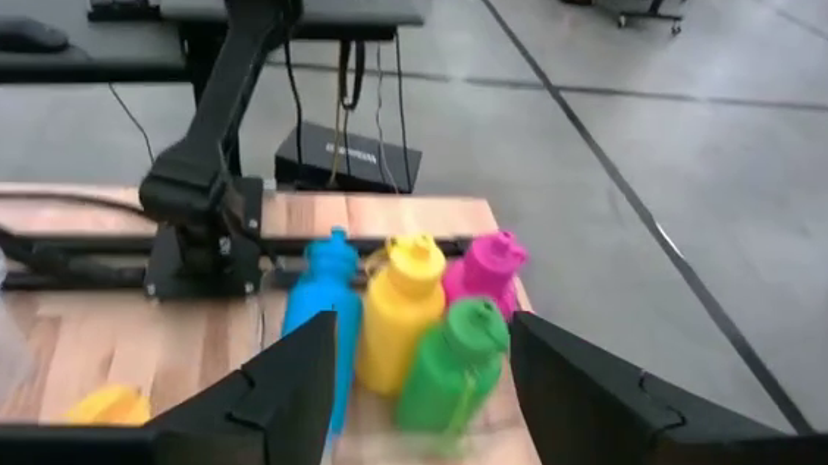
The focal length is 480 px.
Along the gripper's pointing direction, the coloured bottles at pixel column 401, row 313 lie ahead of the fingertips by 26.9 cm.
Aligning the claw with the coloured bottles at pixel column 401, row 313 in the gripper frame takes 0.8 cm to the right and 14.1 cm down.
